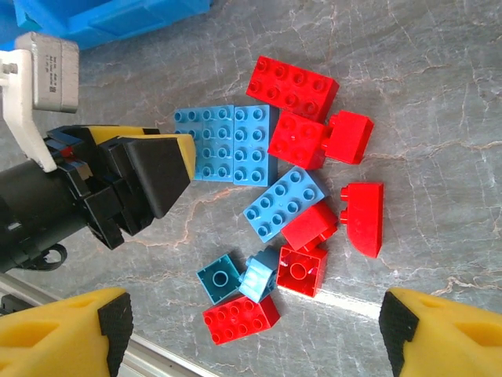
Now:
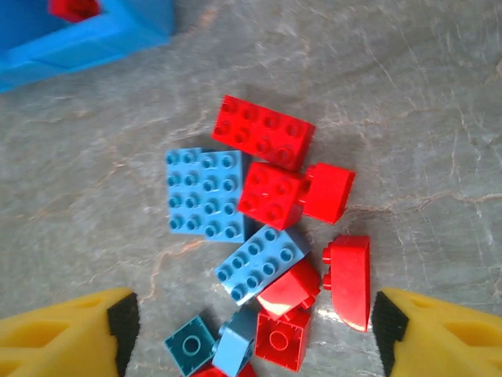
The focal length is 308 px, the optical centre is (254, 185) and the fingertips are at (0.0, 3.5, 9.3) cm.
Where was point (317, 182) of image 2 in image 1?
[339, 127]
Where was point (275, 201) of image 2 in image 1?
[301, 144]
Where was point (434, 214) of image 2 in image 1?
[443, 161]
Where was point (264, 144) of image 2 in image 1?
[293, 98]
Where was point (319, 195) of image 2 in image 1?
[340, 138]
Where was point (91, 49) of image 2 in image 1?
[141, 16]
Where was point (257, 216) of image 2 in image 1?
[285, 157]
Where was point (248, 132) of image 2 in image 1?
[278, 88]
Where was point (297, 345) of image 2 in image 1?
[314, 274]
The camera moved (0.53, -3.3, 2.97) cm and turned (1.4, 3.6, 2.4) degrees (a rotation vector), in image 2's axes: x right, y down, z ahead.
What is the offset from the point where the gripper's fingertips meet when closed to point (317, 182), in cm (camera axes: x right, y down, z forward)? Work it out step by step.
In image 1: (339, 127)
Lens distortion: small
Corrected for the turn = (339, 127) rotated by (-1.4, -3.6, -2.4) degrees = (316, 133)
Disparity in y = 133 - 182 = -49 px
Pixels from centre = 133 - 185 = -52 px
Depth = (focal length * move down - pixels from centre * move ahead) / disparity = (308 * (-3.3) - (-52) * 2.97) / (-49) = (-1016.4 - (-154.44)) / (-49) = -861.96 / (-49) = 17.6 cm
Right of the camera = (x - centre x) * depth / focal length = (317 - 254) * 17.6 / 308 = 3.6 cm
Down from the camera = (y - centre y) * depth / focal length = (182 - 185) * 17.6 / 308 = -0.2 cm
From the fingertips = (right, down, depth) - fingertips = (3.6, -0.2, 17.6) - (0.0, 3.5, 9.3) = (3.6, -3.7, 8.3) cm
Between the fingers? no
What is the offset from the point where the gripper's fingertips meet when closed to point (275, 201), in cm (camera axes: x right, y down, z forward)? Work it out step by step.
In image 1: (301, 144)
Lens distortion: small
Corrected for the turn = (301, 144) rotated by (-1.4, -3.6, -2.4) degrees = (280, 150)
Disparity in y = 150 - 201 = -51 px
Pixels from centre = 150 - 185 = -35 px
Depth = (focal length * move down - pixels from centre * move ahead) / disparity = (308 * (-3.3) - (-35) * 2.97) / (-51) = (-1016.4 - (-103.95)) / (-51) = -912.45 / (-51) = 17.9 cm
Right of the camera = (x - centre x) * depth / focal length = (275 - 254) * 17.9 / 308 = 1.2 cm
Down from the camera = (y - centre y) * depth / focal length = (201 - 185) * 17.9 / 308 = 0.9 cm
From the fingertips = (right, down, depth) - fingertips = (1.2, 0.9, 17.9) - (0.0, 3.5, 9.3) = (1.2, -2.6, 8.6) cm
Between the fingers? no
